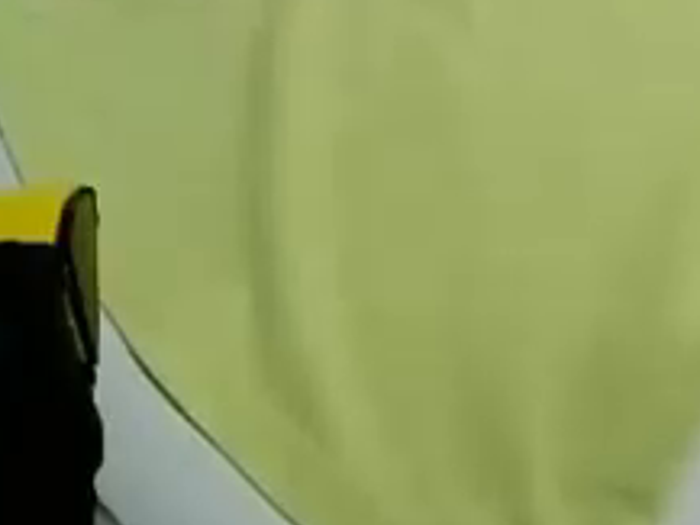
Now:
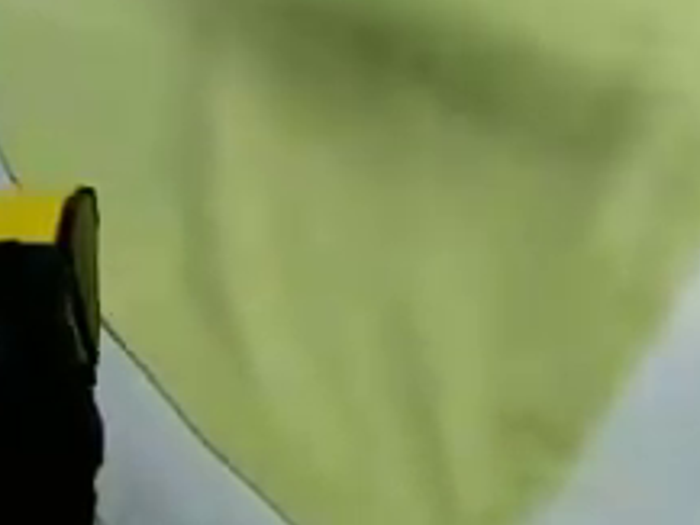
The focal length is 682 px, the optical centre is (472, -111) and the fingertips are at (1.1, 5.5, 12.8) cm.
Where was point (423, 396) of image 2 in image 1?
[499, 461]
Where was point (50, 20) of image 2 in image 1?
[87, 80]
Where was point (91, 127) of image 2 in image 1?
[137, 182]
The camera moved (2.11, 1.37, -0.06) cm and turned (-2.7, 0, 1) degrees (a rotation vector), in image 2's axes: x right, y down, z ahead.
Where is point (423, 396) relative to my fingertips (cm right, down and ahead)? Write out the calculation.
Match in image 1: (499, 461)
Lens distortion: too large to triangulate
Estimated depth ≈ 12.7 cm
Right of the camera ≈ -1.1 cm
Down from the camera ≈ 11.9 cm
From the fingertips = (right, down, depth) − fingertips = (-1.1, 11.9, 12.7) − (1.1, 5.5, 12.8) = (-2.2, 6.4, -0.1) cm
Would the fingertips close on that exact spot? no
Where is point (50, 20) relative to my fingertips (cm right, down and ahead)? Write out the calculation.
Match in image 1: (87, 80)
Lens distortion: too large to triangulate
Estimated depth ≈ 23.7 cm
Right of the camera ≈ -17.3 cm
Down from the camera ≈ 5.4 cm
From the fingertips = (right, down, depth) − fingertips = (-17.3, 5.4, 23.7) − (1.1, 5.5, 12.8) = (-18.4, -0.1, 10.9) cm
Would the fingertips close on that exact spot? no
